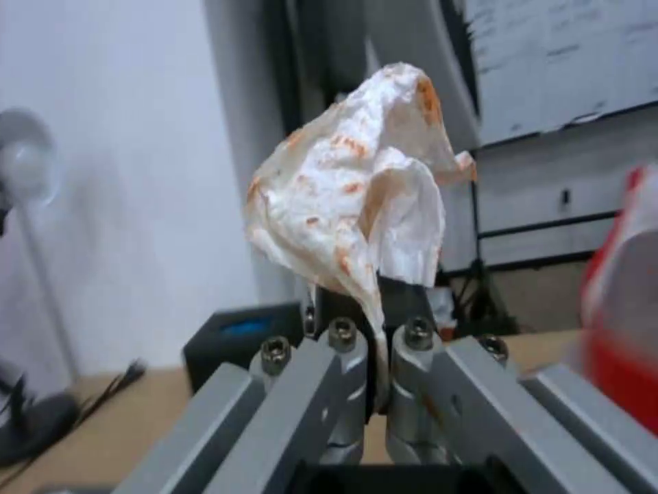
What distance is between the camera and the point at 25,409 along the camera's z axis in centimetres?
67.1

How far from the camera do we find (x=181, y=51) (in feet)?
1.968

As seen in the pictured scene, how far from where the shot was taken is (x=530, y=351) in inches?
22.04

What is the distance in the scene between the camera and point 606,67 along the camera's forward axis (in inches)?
83.63

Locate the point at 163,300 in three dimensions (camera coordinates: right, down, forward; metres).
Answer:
(-0.366, 0.086, 0.732)

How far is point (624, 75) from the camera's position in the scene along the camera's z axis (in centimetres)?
211.6

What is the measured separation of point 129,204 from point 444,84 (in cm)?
121.9

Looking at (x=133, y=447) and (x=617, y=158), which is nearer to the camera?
(x=133, y=447)

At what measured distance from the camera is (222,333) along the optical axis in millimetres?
621

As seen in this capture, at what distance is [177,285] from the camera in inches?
28.27

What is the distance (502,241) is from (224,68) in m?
2.548

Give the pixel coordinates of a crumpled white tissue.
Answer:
(356,199)

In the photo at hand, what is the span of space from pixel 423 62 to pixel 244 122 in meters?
1.010

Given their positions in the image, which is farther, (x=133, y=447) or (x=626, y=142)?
(x=626, y=142)

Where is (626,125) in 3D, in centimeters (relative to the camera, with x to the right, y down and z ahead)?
(205.3, -63.9, 229.0)

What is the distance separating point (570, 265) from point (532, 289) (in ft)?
1.488

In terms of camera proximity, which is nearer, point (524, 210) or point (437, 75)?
point (437, 75)

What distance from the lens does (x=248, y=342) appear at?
1.886ft
